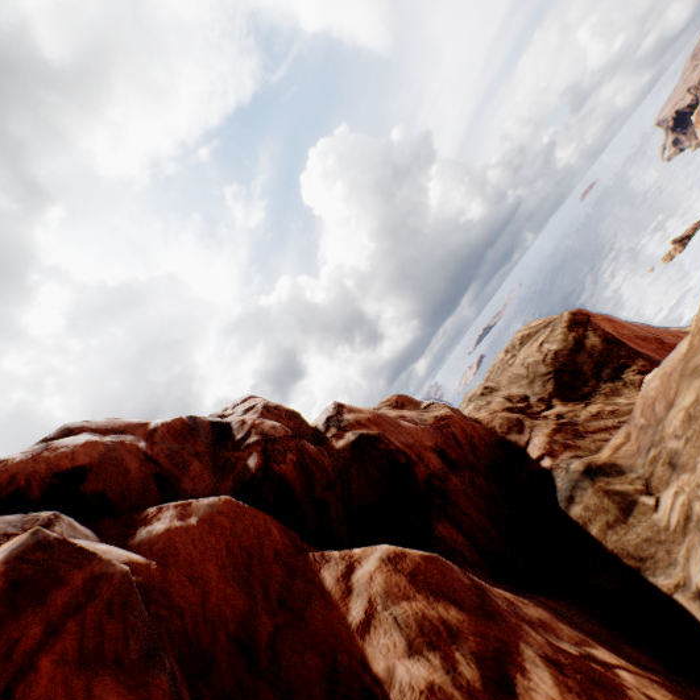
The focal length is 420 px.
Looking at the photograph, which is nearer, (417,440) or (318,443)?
(318,443)

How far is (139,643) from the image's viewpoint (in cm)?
331

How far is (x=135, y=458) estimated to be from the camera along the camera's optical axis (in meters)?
7.53

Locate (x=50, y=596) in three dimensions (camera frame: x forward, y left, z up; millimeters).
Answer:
(2947, 2236, -1843)

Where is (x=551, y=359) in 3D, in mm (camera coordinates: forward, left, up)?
(18070, -8440, -465)

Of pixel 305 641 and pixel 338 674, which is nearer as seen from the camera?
pixel 338 674

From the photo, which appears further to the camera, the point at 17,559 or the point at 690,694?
the point at 690,694

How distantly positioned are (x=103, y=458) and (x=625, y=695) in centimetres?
789

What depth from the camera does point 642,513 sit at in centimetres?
886

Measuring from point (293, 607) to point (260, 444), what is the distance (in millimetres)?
4787

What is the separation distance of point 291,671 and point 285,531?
236 centimetres

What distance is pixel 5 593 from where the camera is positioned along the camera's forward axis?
2769 mm

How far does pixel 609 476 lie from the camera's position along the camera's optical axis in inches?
398

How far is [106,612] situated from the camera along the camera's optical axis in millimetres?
3158

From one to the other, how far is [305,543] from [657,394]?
8.80m

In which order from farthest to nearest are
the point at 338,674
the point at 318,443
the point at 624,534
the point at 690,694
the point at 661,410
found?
the point at 318,443, the point at 661,410, the point at 624,534, the point at 690,694, the point at 338,674

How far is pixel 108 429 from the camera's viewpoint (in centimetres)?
826

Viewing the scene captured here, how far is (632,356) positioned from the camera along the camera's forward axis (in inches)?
620

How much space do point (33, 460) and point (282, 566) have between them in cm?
425

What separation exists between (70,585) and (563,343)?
61.4 feet

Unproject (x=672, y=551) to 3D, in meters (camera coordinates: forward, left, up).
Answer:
(7.65, -5.86, -3.70)

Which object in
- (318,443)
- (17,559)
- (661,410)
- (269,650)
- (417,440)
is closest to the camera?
(17,559)

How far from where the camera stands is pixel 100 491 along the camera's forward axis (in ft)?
22.0
